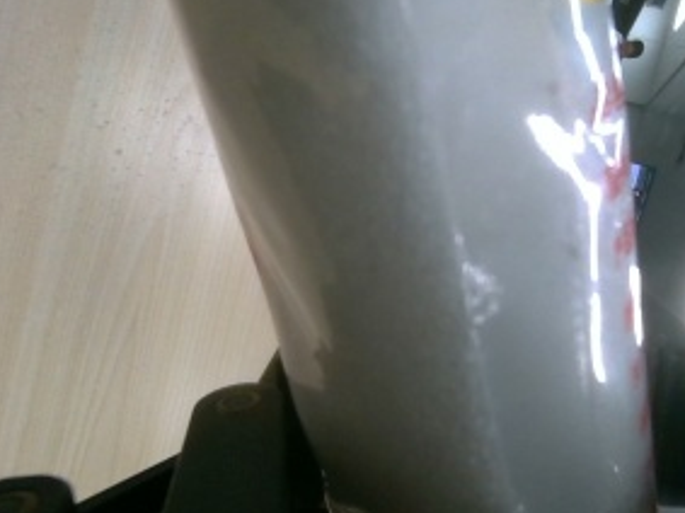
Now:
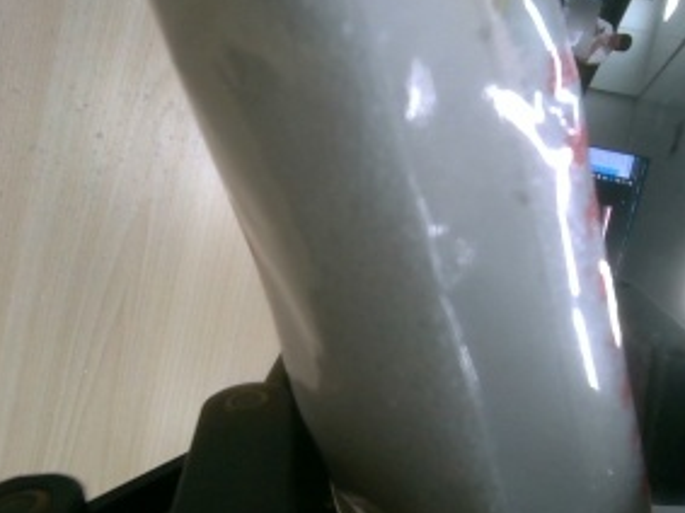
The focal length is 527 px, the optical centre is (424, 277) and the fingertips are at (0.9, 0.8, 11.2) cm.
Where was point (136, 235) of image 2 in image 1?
[151, 250]
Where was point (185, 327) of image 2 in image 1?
[195, 339]
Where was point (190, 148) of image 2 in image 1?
[206, 162]
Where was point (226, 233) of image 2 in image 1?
[238, 248]
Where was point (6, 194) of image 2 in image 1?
[25, 213]
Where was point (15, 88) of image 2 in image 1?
[39, 107]
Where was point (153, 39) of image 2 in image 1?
[175, 55]
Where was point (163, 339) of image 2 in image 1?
[173, 352]
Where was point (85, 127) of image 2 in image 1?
[105, 144]
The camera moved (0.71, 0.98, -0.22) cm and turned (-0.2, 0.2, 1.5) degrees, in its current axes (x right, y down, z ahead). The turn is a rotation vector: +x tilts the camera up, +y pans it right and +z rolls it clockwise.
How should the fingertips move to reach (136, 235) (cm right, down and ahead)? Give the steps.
In image 1: (151, 250)
Lens distortion: small
Corrected for the turn = (151, 250) rotated by (0.2, -0.2, -1.5) degrees = (148, 255)
Disparity in y = 255 − 235 = 20 px
Pixels from centre = 255 − 277 = -22 px
Depth = (focal length × move down − pixels from centre × move ahead) / disparity = (527 × 0.98 − (-22) × (-0.22)) / 20 = (516.46 − 4.84) / 20 = 511.62 / 20 = 25.6 cm
Right of the camera = (x − centre x) × depth / focal length = (136 − 424) × 25.6 / 527 = -14.0 cm
Down from the camera = (y − centre y) × depth / focal length = (235 − 277) × 25.6 / 527 = -2.0 cm
From the fingertips = (right, down, depth) − fingertips = (-14.0, -2.0, 25.6) − (0.9, 0.8, 11.2) = (-14.9, -2.8, 14.4) cm
Between the fingers? no
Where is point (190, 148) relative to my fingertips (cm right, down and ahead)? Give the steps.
In image 1: (206, 162)
Lens distortion: small
Corrected for the turn = (206, 162) rotated by (0.2, -0.2, -1.5) degrees = (201, 166)
Disparity in y = 166 − 148 = 18 px
Pixels from centre = 166 − 277 = -111 px
Depth = (focal length × move down − pixels from centre × move ahead) / disparity = (527 × 0.98 − (-111) × (-0.22)) / 18 = (516.46 − 24.42) / 18 = 492.04 / 18 = 27.3 cm
Right of the camera = (x − centre x) × depth / focal length = (190 − 424) × 27.3 / 527 = -12.1 cm
Down from the camera = (y − centre y) × depth / focal length = (148 − 277) × 27.3 / 527 = -6.7 cm
From the fingertips = (right, down, depth) − fingertips = (-12.1, -6.7, 27.3) − (0.9, 0.8, 11.2) = (-13.0, -7.5, 16.1) cm
Between the fingers? no
